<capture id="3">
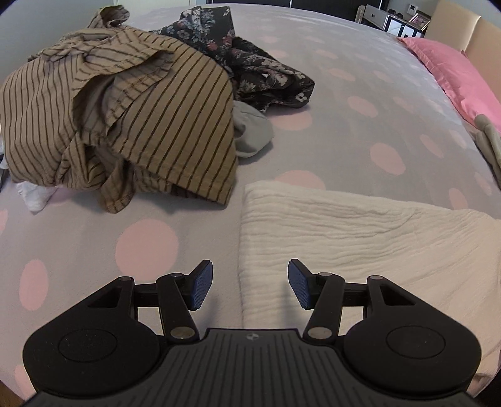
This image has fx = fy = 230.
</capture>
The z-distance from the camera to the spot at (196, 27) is 27.6 cm.
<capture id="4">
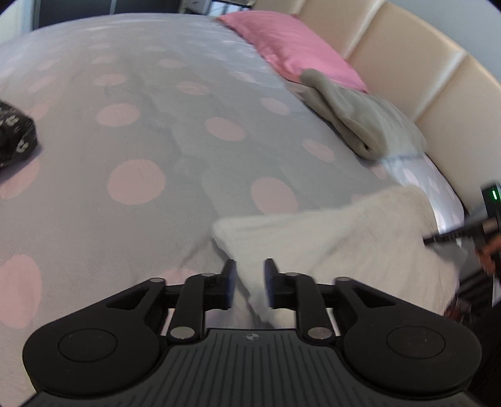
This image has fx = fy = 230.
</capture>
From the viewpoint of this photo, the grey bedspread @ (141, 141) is 29.1 cm away.
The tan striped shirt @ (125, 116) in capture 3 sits 19.0 cm from the camera.
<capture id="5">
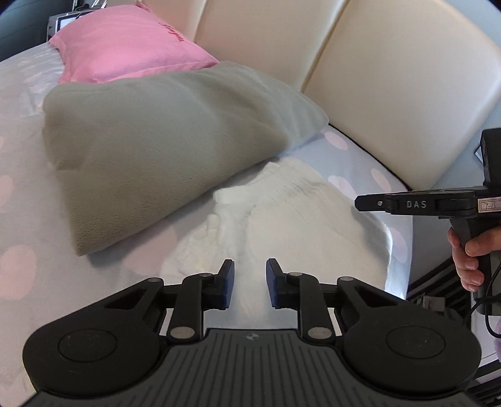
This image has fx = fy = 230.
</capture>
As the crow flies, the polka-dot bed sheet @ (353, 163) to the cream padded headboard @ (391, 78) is 27.0 cm.
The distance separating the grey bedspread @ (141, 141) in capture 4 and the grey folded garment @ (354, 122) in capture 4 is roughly 42.8 cm.
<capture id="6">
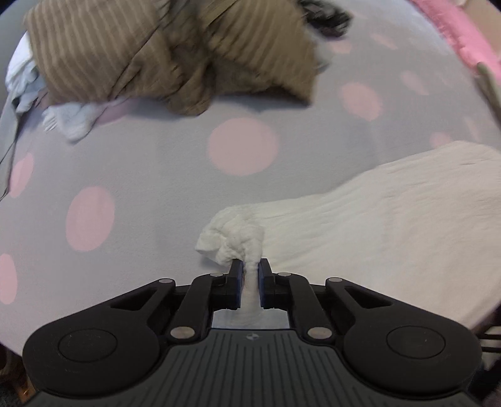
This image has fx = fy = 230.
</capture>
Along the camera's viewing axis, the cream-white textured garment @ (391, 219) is 22.7 cm out.
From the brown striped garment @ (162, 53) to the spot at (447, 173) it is 40.8 cm.
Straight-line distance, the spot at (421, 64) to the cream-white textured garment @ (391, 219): 45.6 cm.
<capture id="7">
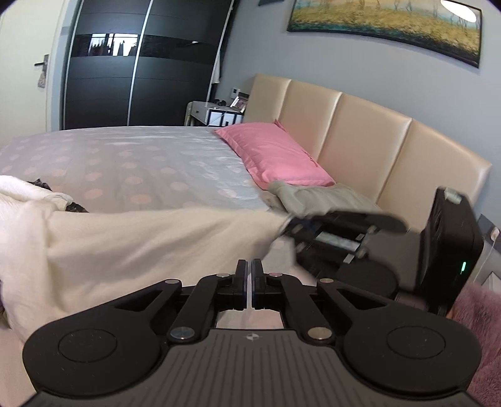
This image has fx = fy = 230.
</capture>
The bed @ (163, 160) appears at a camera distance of 105.1 cm.
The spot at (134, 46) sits 172.6 cm from the camera.
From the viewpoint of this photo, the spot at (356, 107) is 112.8 cm away.
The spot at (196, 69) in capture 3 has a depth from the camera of 23.7 cm.
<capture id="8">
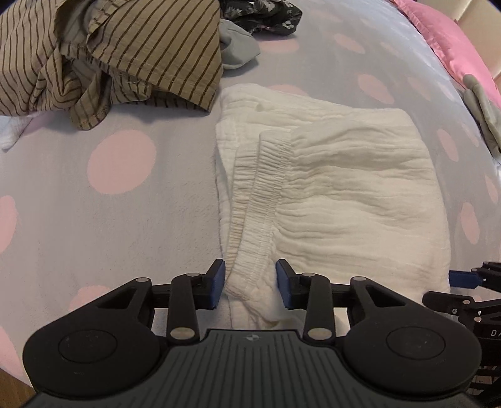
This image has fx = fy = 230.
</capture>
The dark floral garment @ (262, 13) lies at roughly 26.1 cm from the camera.
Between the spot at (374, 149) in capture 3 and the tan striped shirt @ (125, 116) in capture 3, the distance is 36.2 cm.
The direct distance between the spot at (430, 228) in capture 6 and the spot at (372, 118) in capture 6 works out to 16.6 cm.
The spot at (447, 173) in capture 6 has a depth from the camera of 25.9 cm.
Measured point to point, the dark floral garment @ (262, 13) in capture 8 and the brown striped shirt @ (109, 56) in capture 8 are 24.1 cm apart.
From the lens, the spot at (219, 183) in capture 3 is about 25.0 cm away.
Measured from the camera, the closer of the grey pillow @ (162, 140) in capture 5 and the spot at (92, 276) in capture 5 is the spot at (92, 276) in capture 5.
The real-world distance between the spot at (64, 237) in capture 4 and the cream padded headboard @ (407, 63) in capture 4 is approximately 122.2 cm.
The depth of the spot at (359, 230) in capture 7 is 20.7 cm.
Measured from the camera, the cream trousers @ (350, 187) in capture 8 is 15.9 cm away.
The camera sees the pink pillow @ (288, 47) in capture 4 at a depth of 70.6 cm.
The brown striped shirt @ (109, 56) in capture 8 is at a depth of 15.2 cm.
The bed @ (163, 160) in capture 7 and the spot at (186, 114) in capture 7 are 160.2 cm apart.
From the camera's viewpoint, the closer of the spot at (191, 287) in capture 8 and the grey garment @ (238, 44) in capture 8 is the spot at (191, 287) in capture 8.
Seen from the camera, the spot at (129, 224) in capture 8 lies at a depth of 18.1 cm.
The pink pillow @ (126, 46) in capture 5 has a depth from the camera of 37.3 cm.
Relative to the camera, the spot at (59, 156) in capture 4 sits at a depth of 22.5 cm.
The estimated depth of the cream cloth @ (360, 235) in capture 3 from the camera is 24.2 cm.
